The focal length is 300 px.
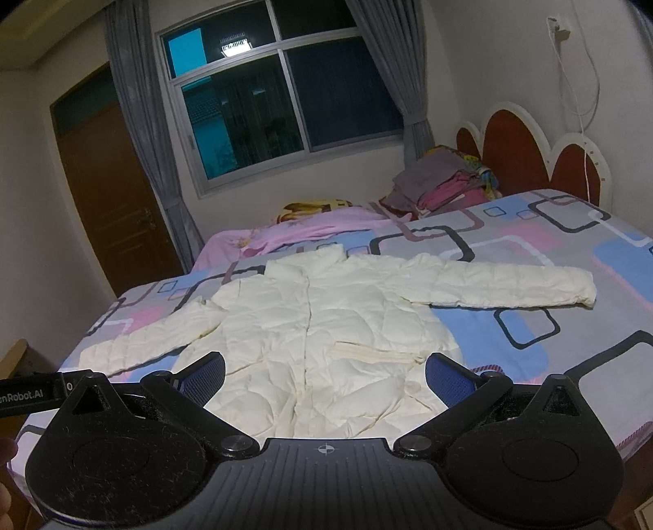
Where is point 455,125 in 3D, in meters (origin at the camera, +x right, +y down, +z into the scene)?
(1.010, -1.196, 1.969)

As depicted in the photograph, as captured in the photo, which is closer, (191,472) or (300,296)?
(191,472)

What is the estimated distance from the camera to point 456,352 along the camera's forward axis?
0.42 meters

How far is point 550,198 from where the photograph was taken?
0.84 m

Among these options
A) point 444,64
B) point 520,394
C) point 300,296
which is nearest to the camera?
point 520,394

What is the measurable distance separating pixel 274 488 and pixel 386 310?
1.712ft

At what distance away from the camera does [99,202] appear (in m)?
2.00

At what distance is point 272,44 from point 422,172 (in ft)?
4.73

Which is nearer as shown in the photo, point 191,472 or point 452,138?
point 191,472

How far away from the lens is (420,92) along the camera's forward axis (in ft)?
6.01

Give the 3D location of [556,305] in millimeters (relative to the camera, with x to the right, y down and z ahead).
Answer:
(436, 47, 449)

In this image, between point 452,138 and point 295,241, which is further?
point 452,138

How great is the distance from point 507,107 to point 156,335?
189.0 cm

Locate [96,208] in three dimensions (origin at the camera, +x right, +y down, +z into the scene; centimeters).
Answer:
(-193.6, -61.9, 202.1)

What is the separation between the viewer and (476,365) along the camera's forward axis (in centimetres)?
41.1

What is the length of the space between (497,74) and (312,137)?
1.38 metres

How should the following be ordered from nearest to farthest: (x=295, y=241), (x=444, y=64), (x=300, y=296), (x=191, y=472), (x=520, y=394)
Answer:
(x=191, y=472), (x=520, y=394), (x=300, y=296), (x=295, y=241), (x=444, y=64)

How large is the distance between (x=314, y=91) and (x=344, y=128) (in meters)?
0.37

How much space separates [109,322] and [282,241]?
2.277 feet

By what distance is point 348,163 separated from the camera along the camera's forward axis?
2.11m

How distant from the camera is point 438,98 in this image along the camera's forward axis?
74.33 inches

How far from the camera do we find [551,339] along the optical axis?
1.295ft

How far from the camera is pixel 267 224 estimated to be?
2226 mm
